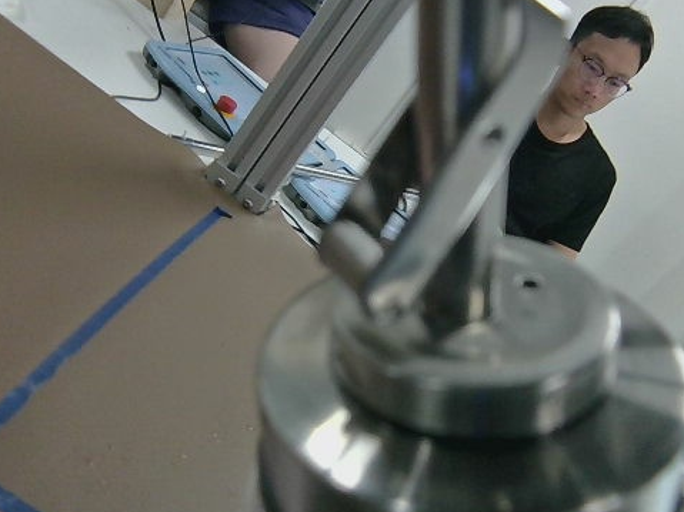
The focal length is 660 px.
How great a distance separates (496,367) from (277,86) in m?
0.495

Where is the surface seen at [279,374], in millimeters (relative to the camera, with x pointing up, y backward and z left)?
(-29, -162, 15)

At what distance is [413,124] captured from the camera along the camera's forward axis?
154 millimetres

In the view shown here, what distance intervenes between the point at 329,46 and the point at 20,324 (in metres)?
0.333

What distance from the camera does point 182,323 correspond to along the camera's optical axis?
47.4cm

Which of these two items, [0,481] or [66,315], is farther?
[66,315]

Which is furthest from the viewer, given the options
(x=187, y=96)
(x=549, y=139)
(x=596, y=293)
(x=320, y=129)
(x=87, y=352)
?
(x=549, y=139)

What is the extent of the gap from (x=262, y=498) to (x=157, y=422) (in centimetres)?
25.3

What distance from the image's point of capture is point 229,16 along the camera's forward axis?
1485 mm

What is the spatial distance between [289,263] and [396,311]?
476 millimetres

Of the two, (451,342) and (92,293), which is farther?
(92,293)

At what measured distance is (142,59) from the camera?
1.034 metres

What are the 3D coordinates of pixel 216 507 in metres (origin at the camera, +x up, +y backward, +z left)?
(-0.139, -0.376, 0.069)

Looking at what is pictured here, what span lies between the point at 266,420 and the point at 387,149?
0.234 feet

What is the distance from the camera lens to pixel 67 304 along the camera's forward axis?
1.385 feet

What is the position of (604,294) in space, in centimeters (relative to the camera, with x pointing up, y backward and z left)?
(-0.9, -15.6, -6.3)

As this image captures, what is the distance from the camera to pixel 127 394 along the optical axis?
0.398 meters

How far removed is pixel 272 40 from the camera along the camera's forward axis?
1458 mm

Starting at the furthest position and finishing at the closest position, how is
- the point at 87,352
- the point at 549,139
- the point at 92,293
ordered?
the point at 549,139 → the point at 92,293 → the point at 87,352

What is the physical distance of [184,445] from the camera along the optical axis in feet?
1.297

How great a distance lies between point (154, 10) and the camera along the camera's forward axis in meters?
1.144

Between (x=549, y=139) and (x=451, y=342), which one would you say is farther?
(x=549, y=139)

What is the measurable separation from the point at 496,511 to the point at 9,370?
1.027 ft
